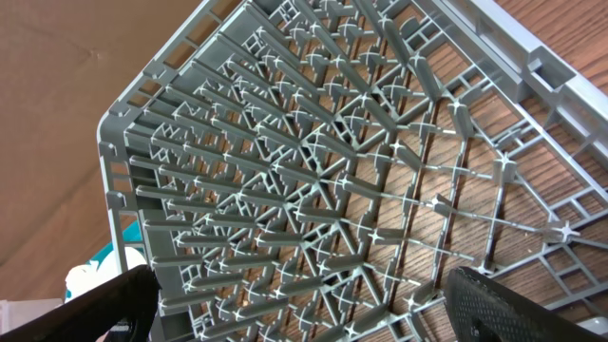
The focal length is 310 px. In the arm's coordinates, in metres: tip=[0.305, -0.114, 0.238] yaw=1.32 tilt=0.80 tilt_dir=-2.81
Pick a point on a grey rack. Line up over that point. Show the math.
Grey rack: at (239, 136)
Going straight down, the gripper lands at: (423, 253)
Offset right in the picture ≈ -0.228 m
Offset up in the picture ≈ 0.152 m
Picture right, in the arm's axes = (cos(yaw), sin(yaw)) = (cos(1.32), sin(1.32)) = (0.248, 0.969)
Picture up, in the arm's axes = (-sin(yaw), cos(yaw)) = (-0.969, 0.248)
Move = offset right × picture right + offset up × picture up = -0.228 × (0.248, 0.969) + 0.152 × (-0.969, 0.248) = (-0.204, -0.183) m
New position = tip + move = (0.305, -0.114) + (-0.204, -0.183) = (0.101, -0.297) m
Distance to move = √((-0.204)² + (-0.183)²) = 0.274 m
Lined up to begin with (within 0.02 m)? 0.274 ≥ 0.02, so no
